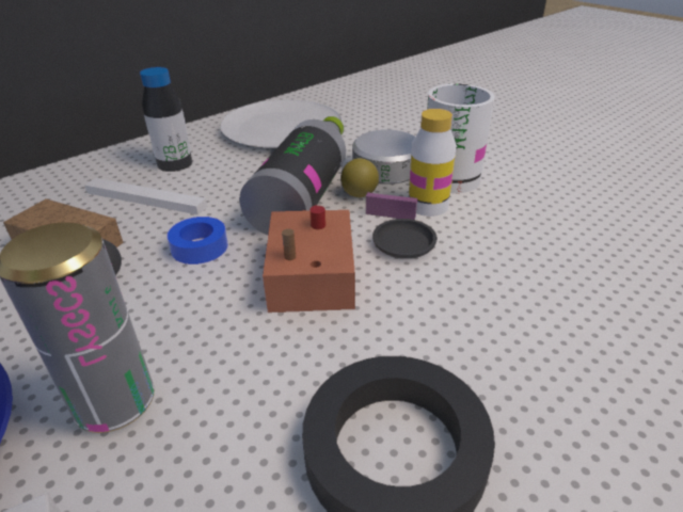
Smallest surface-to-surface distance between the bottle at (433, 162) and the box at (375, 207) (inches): 0.3
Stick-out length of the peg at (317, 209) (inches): 0.7
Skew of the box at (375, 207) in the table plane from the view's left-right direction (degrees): 15
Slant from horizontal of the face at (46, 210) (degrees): 0
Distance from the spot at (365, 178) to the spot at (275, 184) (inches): 4.4
